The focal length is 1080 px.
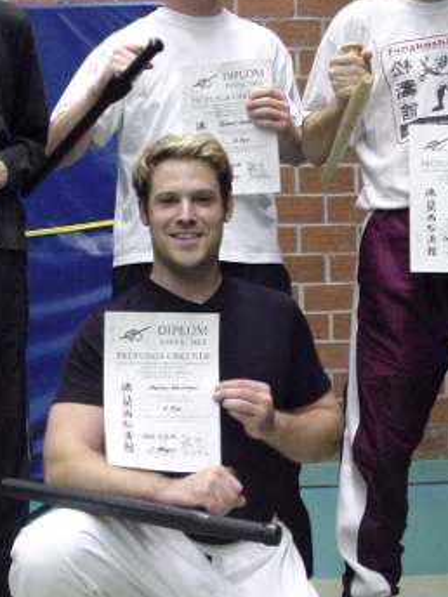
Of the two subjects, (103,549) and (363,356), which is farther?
(363,356)

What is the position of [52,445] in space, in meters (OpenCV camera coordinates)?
(-0.36, 0.31, 2.27)

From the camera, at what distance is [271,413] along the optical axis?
86.2 inches

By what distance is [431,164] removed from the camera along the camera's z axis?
2602 mm

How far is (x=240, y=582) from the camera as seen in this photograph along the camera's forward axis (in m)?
2.28

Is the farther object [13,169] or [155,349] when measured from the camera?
[13,169]

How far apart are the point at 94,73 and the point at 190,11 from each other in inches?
11.4

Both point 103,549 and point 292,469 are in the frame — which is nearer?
point 103,549

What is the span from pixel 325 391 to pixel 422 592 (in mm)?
1108

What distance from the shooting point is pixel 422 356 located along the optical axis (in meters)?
2.66

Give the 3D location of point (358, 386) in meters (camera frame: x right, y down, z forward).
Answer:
(0.34, 0.22, 2.74)

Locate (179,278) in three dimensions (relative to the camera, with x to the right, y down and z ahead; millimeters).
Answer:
(-97, -43, 2349)

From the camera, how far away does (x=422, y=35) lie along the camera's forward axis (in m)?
2.65

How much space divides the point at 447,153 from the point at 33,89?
1.08m

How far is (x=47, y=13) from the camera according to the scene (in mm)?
4392

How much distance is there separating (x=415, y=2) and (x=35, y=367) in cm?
242

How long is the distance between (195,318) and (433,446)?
297 cm

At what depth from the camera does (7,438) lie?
9.02 ft

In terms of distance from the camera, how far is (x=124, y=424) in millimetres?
2242

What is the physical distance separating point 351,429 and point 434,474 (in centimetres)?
206

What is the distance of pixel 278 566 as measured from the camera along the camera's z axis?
7.60 ft
